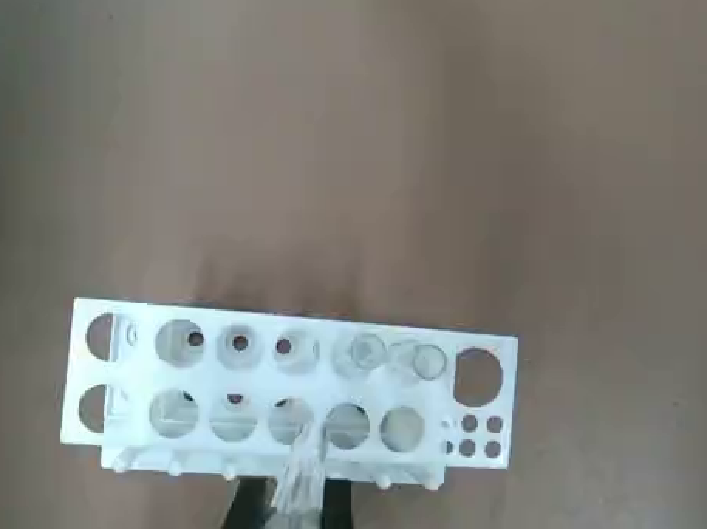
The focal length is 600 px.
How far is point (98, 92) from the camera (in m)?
0.374
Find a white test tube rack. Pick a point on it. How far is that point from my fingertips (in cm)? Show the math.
Where the fingertips would meet: at (297, 512), depth ≈ 15.6 cm
White test tube rack: at (265, 378), depth ≈ 29.4 cm
Ahead = object depth - fingertip depth = 29.4 - 15.6 = 13.8 cm
Right of the fingertips ≈ -2.3 cm
Down from the fingertips ≈ -2.1 cm
Total distance = √(ahead² + right² + down²) = √(13.8² + (-2.3)² + (-2.1)²) = 14.1 cm
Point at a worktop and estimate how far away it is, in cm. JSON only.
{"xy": [573, 126], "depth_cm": 41.8}
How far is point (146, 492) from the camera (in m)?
0.371
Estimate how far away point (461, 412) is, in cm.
30.9
